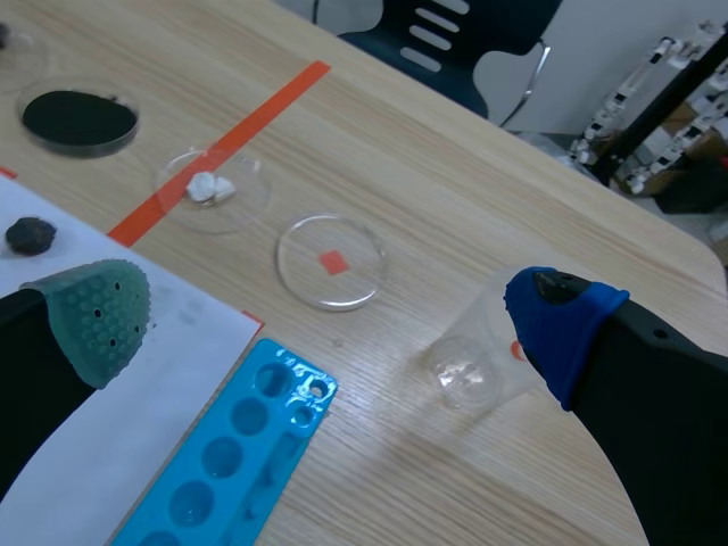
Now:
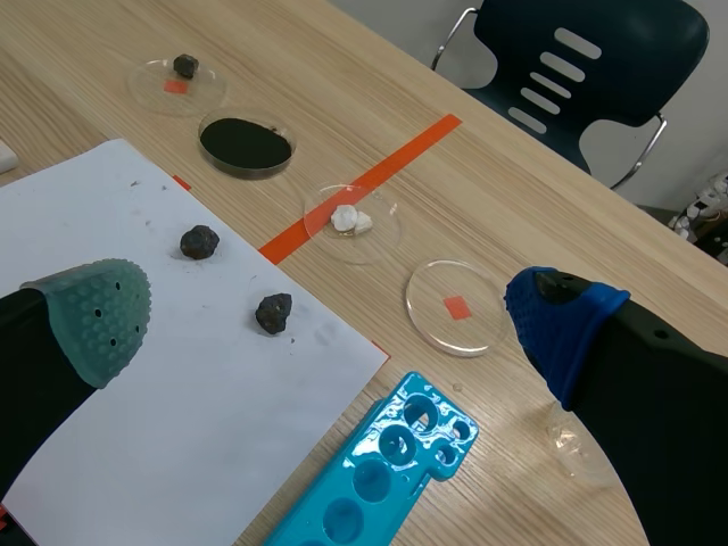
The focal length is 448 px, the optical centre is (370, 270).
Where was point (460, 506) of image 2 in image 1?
[347, 458]
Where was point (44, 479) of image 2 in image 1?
out of view
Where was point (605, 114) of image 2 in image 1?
[493, 45]
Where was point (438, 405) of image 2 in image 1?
[293, 368]
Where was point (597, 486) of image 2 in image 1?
[481, 411]
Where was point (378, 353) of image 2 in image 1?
[249, 322]
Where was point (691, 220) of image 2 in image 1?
[589, 141]
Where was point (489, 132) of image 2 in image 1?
[360, 76]
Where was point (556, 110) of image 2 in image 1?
[448, 46]
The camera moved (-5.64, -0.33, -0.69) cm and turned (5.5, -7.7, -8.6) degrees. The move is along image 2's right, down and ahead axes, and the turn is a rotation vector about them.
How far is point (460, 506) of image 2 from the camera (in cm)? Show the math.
Same point in image 1: (347, 458)
Lens distortion: small
With the camera's turn undone = (347, 458) rotated by (-5.5, 7.7, 8.6) degrees = (375, 509)
Shift in x = 375 - 460 = -85 px
Pixels from centre = 375 - 370 = 5 px
Depth = (focal length * move right - pixels from centre * move ahead) / shift = (448 * (-5.64) - 5 * (-0.69)) / (-85) = (-2526.72 - (-3.45)) / (-85) = -2523.27 / (-85) = 29.7 cm
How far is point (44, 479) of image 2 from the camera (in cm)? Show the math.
Same point in image 1: out of view, so can't triangulate
Depth by eye ≈ 23.9 cm
